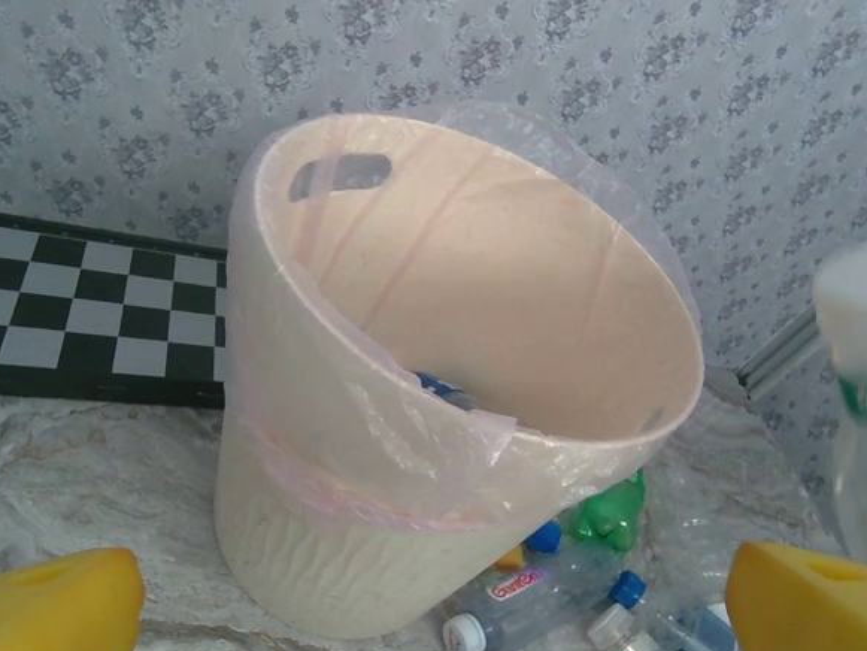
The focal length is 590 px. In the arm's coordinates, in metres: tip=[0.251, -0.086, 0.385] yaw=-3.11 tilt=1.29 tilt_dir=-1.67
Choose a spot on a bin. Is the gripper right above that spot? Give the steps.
Bin: at (329, 509)
Spot straight below the gripper: below the image
Offset right in the image ≈ 0.015 m
Offset up in the image ≈ 0.113 m
Image right, in the arm's axes = (cos(yaw), sin(yaw)) = (cos(-3.11), sin(-3.11)) = (-1.000, -0.032)
Image up, in the arm's axes = (-sin(yaw), cos(yaw)) = (0.032, -1.000)
Move = offset right × image right + offset up × image up = 0.015 × (-1.000, -0.032) + 0.113 × (0.032, -1.000) = (-0.011, -0.113) m
Goal = tip + move = (0.251, -0.086) + (-0.011, -0.113) = (0.240, -0.199) m
Distance to move = √((-0.011)² + (-0.113)²) = 0.114 m
Lined up (within 0.02 m)? 0.114 ≥ 0.02, so no
